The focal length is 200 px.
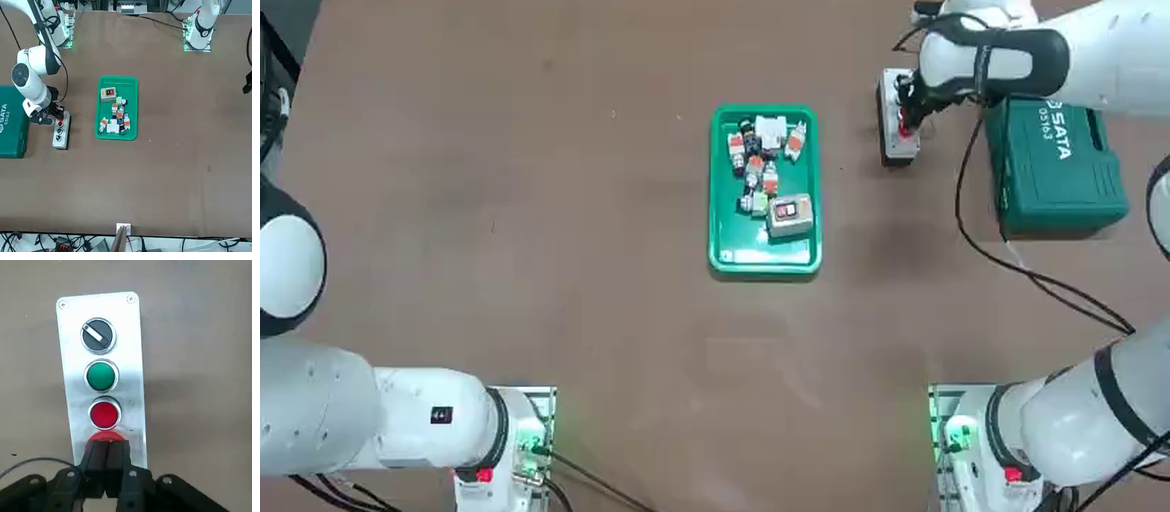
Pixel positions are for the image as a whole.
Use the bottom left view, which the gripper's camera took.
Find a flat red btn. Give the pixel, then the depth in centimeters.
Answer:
(104, 415), 17.3 centimeters

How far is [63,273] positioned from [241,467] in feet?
1.066

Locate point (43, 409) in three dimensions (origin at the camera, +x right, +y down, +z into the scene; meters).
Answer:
(-0.105, 0.030, 0.256)

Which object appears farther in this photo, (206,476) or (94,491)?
(206,476)

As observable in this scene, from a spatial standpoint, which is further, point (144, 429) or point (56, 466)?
point (56, 466)

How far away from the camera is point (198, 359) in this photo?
24.3cm

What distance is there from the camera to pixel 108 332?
165 mm

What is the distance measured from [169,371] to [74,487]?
0.601 ft

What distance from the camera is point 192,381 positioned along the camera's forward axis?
0.811 feet

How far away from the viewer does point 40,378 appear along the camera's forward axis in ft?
0.818

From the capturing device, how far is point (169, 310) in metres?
0.235

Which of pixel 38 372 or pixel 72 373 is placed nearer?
pixel 72 373

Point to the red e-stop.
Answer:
(105, 438)

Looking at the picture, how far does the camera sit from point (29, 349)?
24.4cm

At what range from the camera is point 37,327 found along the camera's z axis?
240 mm

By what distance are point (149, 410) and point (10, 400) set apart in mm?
176

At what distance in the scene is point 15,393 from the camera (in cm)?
25.3

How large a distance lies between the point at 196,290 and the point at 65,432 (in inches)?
9.14

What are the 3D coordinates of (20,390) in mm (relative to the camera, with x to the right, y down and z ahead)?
(-133, 5, 252)
